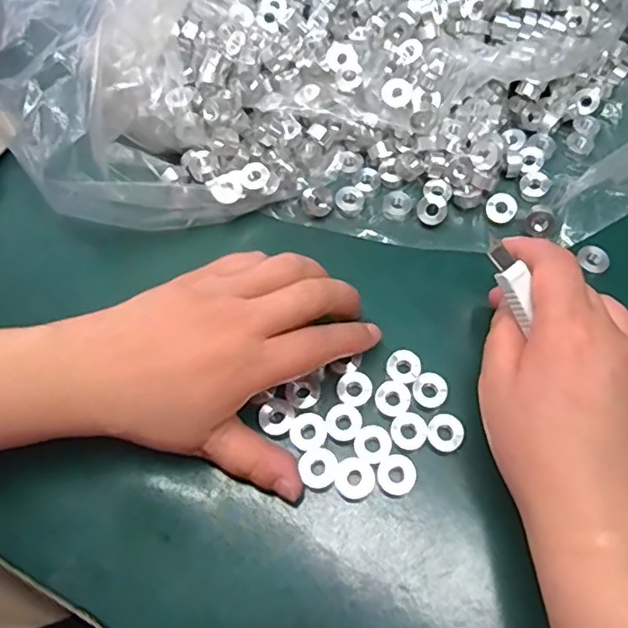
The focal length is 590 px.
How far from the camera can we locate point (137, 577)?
0.922 ft

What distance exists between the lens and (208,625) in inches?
10.80

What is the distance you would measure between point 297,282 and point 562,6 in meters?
0.271

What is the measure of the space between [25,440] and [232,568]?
4.25 inches

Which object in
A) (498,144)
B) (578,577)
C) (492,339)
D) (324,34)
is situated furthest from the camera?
(324,34)

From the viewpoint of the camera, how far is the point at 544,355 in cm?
23.6

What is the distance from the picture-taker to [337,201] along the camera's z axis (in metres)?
0.358

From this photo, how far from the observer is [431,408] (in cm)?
29.8

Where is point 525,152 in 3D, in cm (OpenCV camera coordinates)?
(13.5, -10.3, 35.6)

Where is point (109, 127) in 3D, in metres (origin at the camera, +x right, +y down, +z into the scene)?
(-0.124, -0.115, 0.359)

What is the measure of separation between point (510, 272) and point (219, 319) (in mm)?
133

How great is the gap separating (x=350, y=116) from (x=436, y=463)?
0.215 m

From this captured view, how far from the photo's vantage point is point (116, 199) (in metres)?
0.339

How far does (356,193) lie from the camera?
358mm

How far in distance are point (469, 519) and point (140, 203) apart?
0.246 meters

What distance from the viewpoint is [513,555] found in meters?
0.273

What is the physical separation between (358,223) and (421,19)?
0.142 m

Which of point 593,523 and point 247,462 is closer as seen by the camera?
point 593,523

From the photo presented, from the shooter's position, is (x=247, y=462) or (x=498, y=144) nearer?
(x=247, y=462)

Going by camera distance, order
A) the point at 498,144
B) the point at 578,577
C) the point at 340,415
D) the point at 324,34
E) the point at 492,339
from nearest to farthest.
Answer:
1. the point at 578,577
2. the point at 492,339
3. the point at 340,415
4. the point at 498,144
5. the point at 324,34

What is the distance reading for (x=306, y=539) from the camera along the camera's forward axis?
0.285 m

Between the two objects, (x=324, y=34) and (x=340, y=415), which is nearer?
(x=340, y=415)

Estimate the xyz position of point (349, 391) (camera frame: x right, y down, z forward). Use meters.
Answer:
(0.019, 0.039, 0.305)
